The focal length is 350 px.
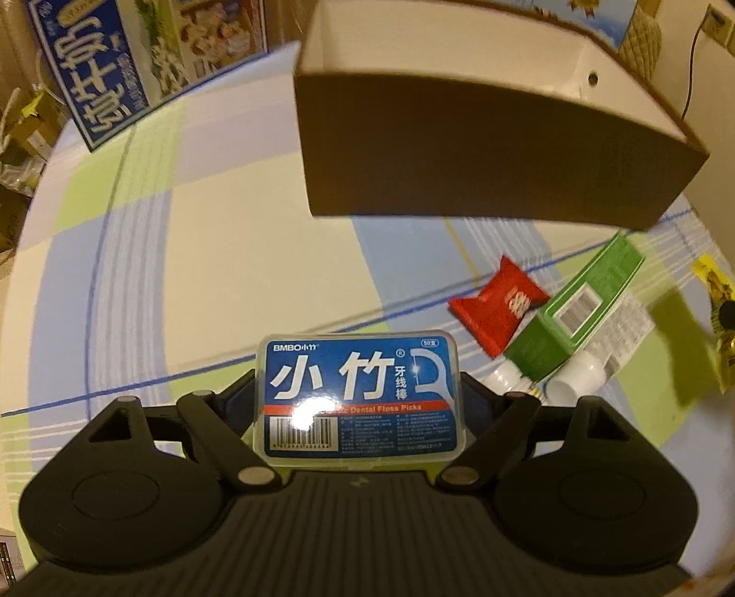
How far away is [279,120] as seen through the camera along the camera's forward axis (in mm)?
309

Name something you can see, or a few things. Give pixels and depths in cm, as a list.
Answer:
- blue dental floss pick box (359, 397): 12.7 cm
- green carton (583, 313): 16.4 cm
- white tube (597, 355): 18.5 cm
- brown cardboard box (485, 155): 20.0 cm
- checked tablecloth (219, 257): 23.2 cm
- red sachet (501, 304): 20.8 cm

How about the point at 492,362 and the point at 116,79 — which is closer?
the point at 492,362

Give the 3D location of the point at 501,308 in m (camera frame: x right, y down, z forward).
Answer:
(0.084, 0.007, 0.208)

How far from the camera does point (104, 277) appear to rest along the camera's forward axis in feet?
0.72

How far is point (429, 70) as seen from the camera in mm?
358

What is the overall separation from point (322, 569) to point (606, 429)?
7.7 centimetres

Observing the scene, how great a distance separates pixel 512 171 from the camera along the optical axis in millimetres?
212

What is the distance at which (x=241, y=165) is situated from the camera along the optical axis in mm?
277

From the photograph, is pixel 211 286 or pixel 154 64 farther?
pixel 154 64

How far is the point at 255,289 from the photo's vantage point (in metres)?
0.22

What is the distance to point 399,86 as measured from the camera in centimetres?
15.6

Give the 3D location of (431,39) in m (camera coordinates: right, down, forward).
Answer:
(0.077, -0.300, 0.319)

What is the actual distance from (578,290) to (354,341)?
0.13 metres

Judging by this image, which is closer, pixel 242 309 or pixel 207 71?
pixel 242 309

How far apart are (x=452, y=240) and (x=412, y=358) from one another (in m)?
0.14

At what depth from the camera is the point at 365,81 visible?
0.15 metres

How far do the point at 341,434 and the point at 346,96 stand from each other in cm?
16.1
